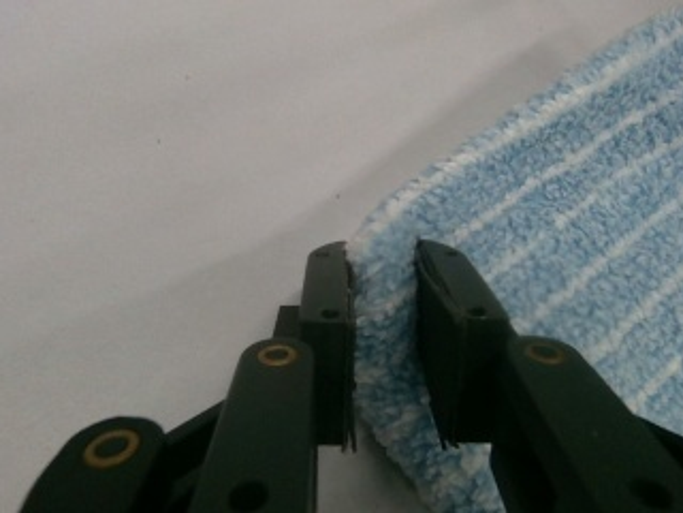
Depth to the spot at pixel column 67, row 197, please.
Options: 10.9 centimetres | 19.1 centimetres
10.9 centimetres
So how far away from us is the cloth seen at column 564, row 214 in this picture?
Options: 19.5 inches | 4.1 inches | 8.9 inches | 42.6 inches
4.1 inches
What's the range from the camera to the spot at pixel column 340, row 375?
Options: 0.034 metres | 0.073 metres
0.073 metres
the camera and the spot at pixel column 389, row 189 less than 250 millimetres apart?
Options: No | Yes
Yes
